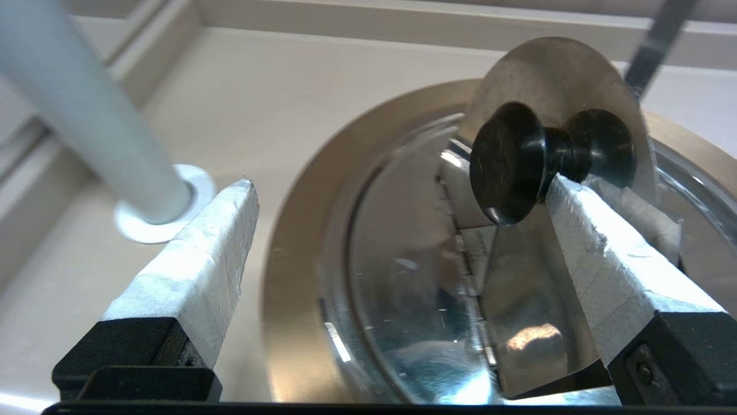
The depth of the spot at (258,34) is 32.5 centimetres.
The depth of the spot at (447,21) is 30.1 centimetres.
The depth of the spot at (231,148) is 24.9 centimetres.
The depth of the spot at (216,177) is 23.4 centimetres.
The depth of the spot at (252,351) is 17.9 centimetres.
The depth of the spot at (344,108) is 27.1 centimetres.
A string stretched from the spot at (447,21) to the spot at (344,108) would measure 11.7 centimetres.
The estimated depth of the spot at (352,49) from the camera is 31.0 centimetres.
